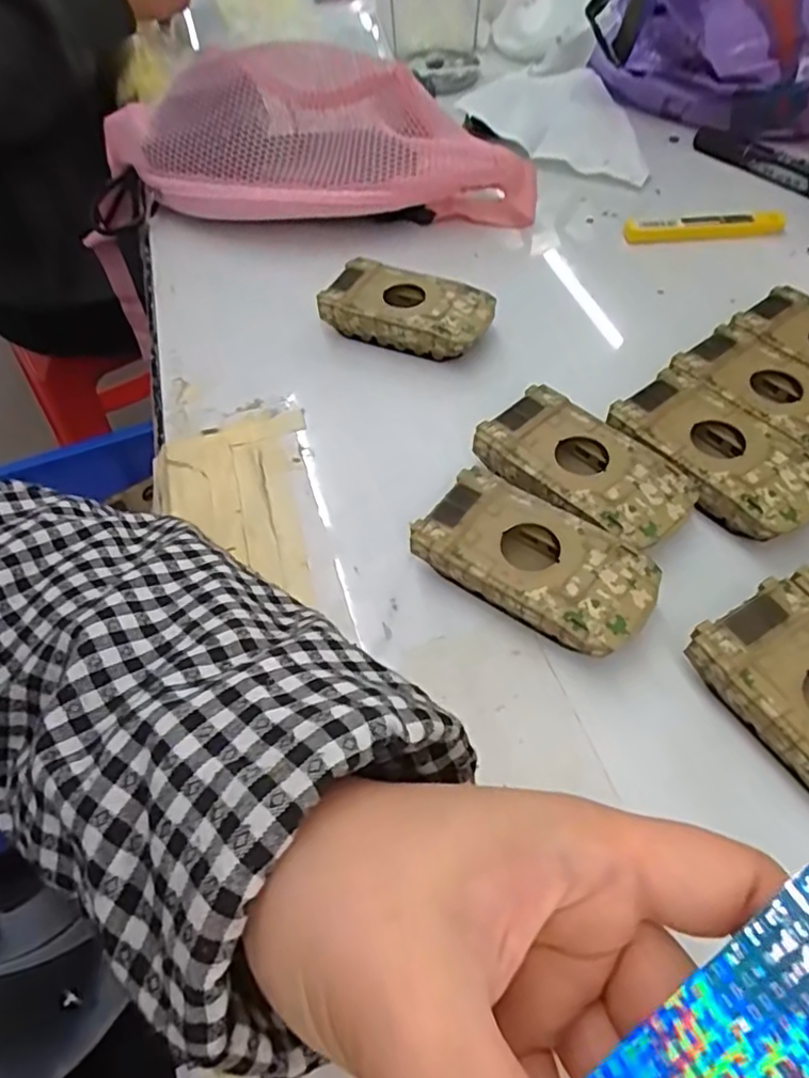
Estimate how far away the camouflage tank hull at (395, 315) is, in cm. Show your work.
Edges: (321, 291), (486, 332)
Physical size parallel to the image plane: about 10.0 cm
Apparent size = sqrt((486 - 321)^2 + (332 - 291)^2) = 170 px
Focal length: about 650 px
Depth = focal length * physical size / apparent size = 650 * 10.0 / 170 = 38.2 cm
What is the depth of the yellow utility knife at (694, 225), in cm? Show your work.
Edges: (623, 232), (785, 222)
Physical size parallel to the image plane: about 10.9 cm
Apparent size = sqrt((785 - 623)^2 + (232 - 222)^2) = 162 px
Depth = focal length * physical size / apparent size = 650 * 10.9 / 162 = 43.7 cm
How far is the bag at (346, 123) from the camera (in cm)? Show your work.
Edges: (107, 158), (534, 166)
Physical size parallel to the image plane: about 29.2 cm
Apparent size = sqrt((534 - 107)^2 + (166 - 158)^2) = 427 px
Depth = focal length * physical size / apparent size = 650 * 29.2 / 427 = 44.4 cm
